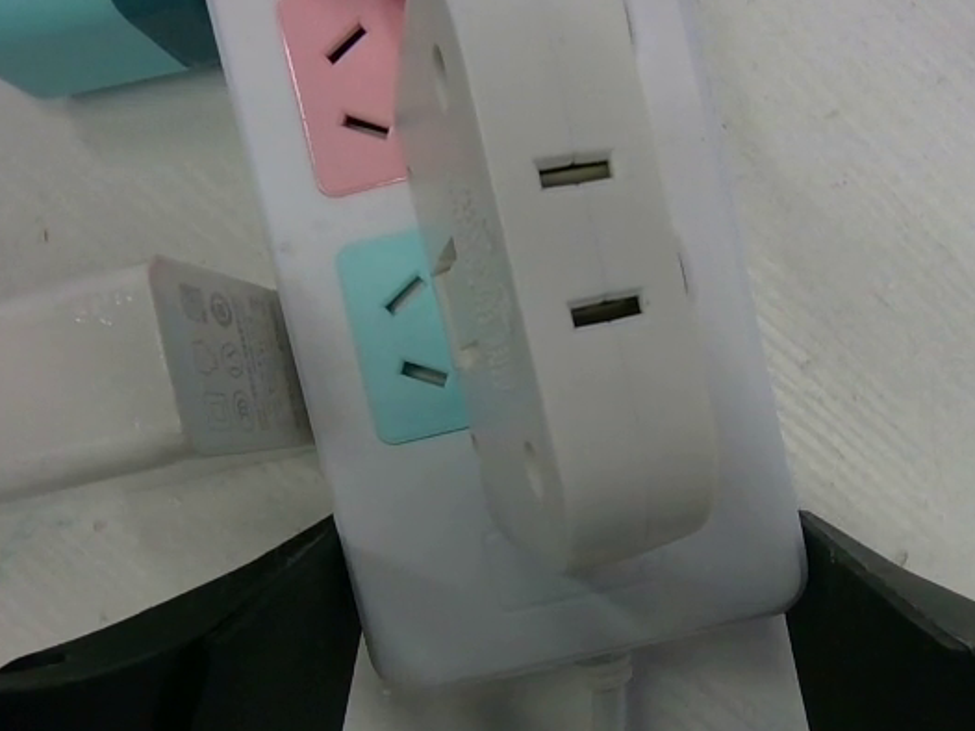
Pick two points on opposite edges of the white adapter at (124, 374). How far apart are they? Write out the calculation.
Actual span ≈ 2.7 cm
Edge pixels: (106, 275), (143, 470)
Span in pixels = √((143 - 106)² + (470 - 275)²) = 198 px
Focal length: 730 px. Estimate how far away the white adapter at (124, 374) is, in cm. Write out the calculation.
Depth = focal length · actual span / span in pixels = 730 · 2.7 / 198 = 10.0 cm
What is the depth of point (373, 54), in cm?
11.8
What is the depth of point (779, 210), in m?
0.15
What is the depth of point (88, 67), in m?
0.14
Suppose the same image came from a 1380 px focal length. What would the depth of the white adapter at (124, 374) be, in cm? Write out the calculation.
Depth = focal length · actual span / span in pixels = 1380 · 2.7 / 198 = 18.8 cm
